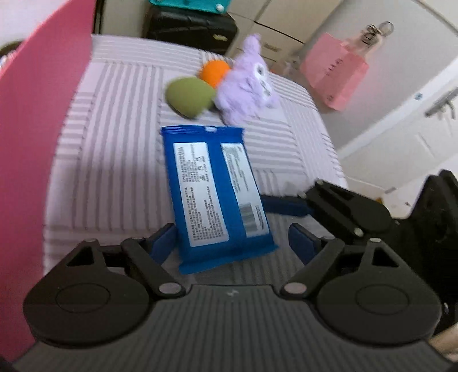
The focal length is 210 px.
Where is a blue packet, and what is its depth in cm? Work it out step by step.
Pixel: (215, 195)
Edges: (171, 201), (258, 189)
Size in the image = √((258 - 171)² + (201 - 189)²) = 88 px
True size ≈ 7.2 cm
Depth = focal length · true size / size in the image = 210 · 7.2 / 88 = 17.2 cm
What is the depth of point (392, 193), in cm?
130.8
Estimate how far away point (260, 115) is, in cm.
26.4
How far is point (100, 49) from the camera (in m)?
0.20
